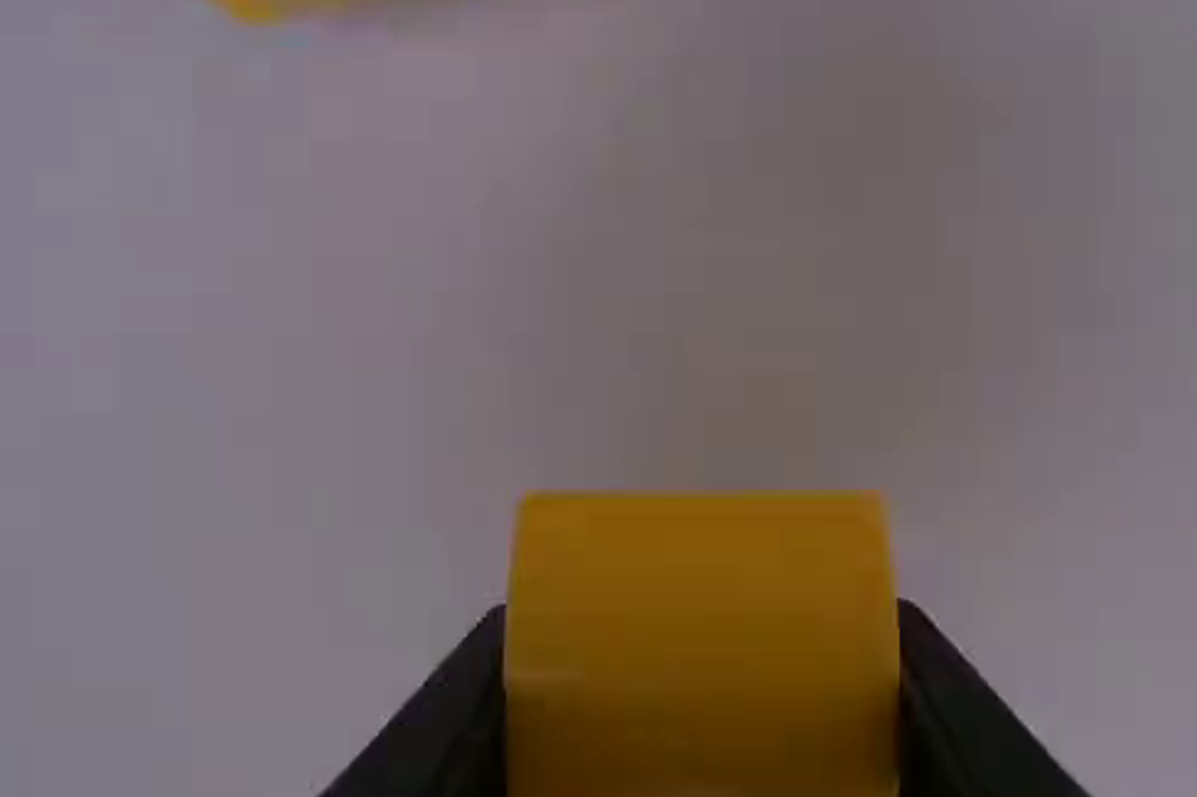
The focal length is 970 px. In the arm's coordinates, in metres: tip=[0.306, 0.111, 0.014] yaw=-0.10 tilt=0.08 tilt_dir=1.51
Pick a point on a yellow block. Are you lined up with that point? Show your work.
Yellow block: pixel (704, 648)
Spot straight below the gripper: (713, 657)
Error right in the picture ~ -0.001 m
Error up in the picture ~ 0.013 m
Picture right, in the arm's axes = (cos(yaw), sin(yaw)) = (cos(-0.10), sin(-0.10)) = (0.995, -0.100)
Picture up, in the arm's axes = (-sin(yaw), cos(yaw)) = (0.100, 0.995)
Move = error right * picture right + error up * picture up = -0.001 * (0.995, -0.100) + 0.013 * (0.100, 0.995) = (0.000, 0.013) m
Goal = tip + move = (0.306, 0.111) + (0.000, 0.013) = (0.306, 0.124) m
Distance to move = sqrt(0.000**2 + 0.013**2) = 0.013 m
Lined up (within 0.02 m)? 0.013 < 0.02, so yes
